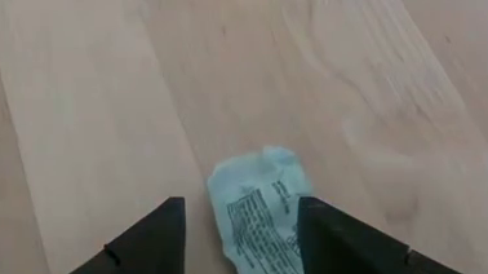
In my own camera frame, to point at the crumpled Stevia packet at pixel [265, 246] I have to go down.
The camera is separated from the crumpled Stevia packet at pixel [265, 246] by 11 centimetres.
